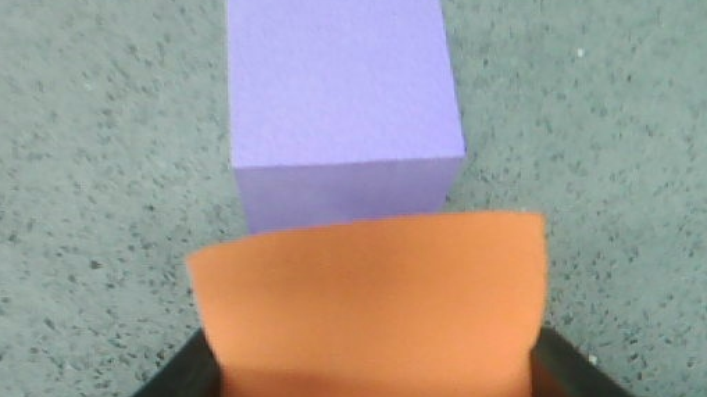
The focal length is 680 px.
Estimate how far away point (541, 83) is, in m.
0.258
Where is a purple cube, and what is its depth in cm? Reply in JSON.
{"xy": [345, 125], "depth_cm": 17.7}
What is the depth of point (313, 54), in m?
0.184
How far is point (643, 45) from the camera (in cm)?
26.9
